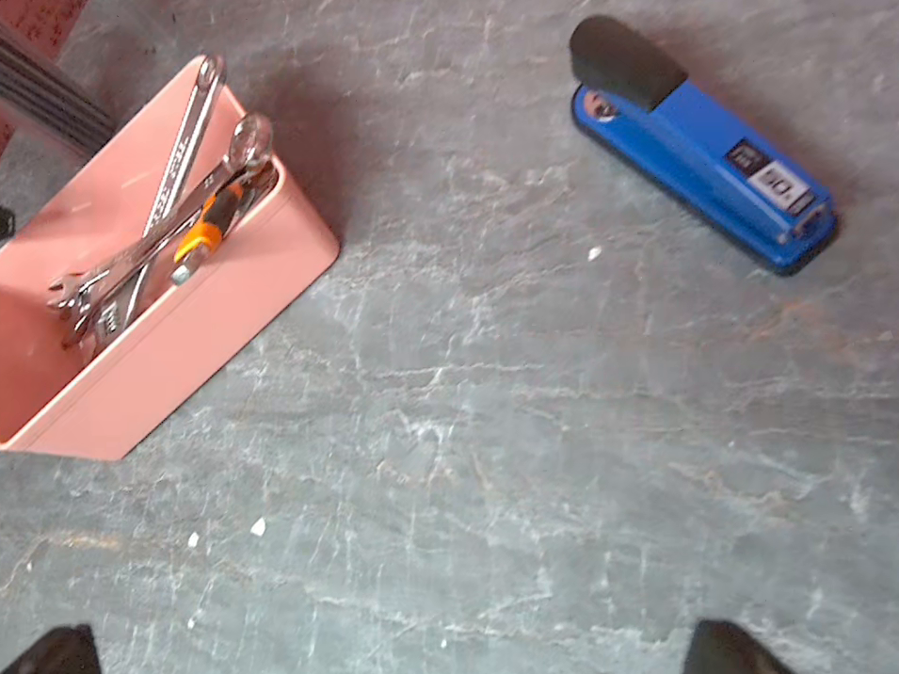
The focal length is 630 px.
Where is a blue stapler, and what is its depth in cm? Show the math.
Position in the image: (647, 112)
Endpoints: (569, 47), (821, 249)
Size in the image = √((821 - 569)² + (249 - 47)²) = 323 px
Actual size ≈ 15.1 cm
Depth = focal length × actual size / size in the image = 630 × 15.1 / 323 = 29.5 cm
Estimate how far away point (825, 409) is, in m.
0.271
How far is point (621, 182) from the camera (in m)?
0.355
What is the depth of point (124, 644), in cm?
38.1
